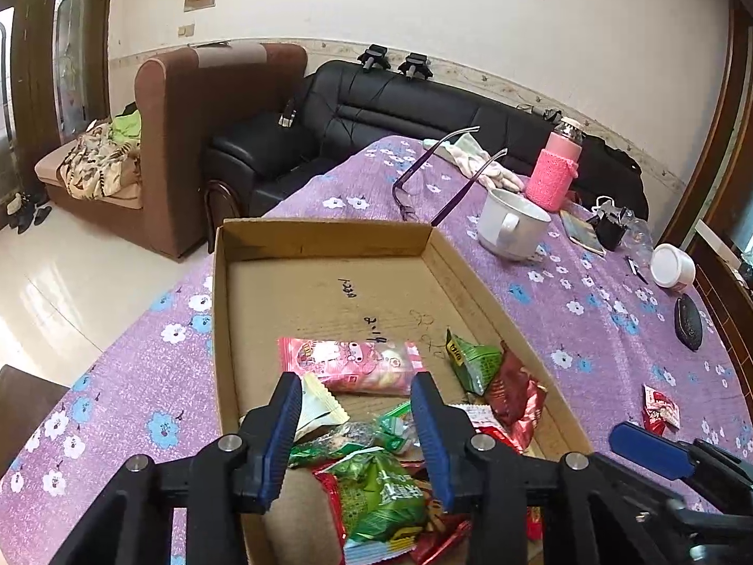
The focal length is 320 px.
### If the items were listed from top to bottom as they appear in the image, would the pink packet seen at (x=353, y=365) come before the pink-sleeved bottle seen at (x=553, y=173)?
No.

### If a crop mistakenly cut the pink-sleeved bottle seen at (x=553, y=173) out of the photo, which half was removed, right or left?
Right.

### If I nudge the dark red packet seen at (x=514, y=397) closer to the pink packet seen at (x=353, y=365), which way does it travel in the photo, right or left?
Left.

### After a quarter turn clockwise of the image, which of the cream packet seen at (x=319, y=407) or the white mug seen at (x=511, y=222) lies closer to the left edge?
The cream packet.

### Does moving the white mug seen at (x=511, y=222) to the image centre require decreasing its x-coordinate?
Yes.

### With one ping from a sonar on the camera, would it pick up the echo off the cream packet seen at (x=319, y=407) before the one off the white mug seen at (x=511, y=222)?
Yes.

